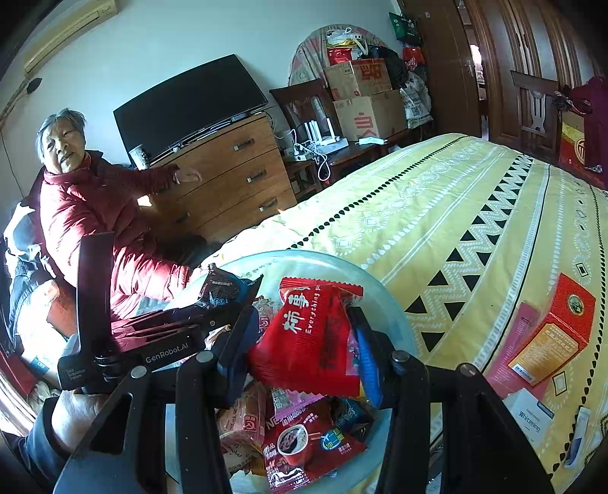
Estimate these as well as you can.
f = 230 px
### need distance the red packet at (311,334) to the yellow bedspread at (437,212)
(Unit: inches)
21.0 inches

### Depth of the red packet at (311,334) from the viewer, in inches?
4.0 inches

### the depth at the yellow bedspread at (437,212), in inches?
19.8 inches

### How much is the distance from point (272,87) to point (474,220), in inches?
59.1 inches

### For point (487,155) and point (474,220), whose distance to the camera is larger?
Point (487,155)

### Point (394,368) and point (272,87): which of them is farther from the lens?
Point (272,87)

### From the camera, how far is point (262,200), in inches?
47.2 inches

